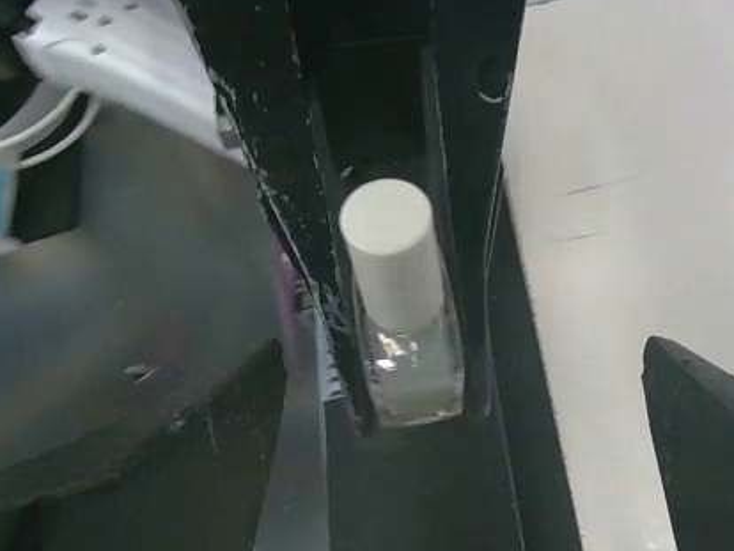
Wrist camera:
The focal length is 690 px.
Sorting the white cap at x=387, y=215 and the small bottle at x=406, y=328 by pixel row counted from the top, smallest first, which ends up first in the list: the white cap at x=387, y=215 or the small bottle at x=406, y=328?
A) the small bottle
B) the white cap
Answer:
B
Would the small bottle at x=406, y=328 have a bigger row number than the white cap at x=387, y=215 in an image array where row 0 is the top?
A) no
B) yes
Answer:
B
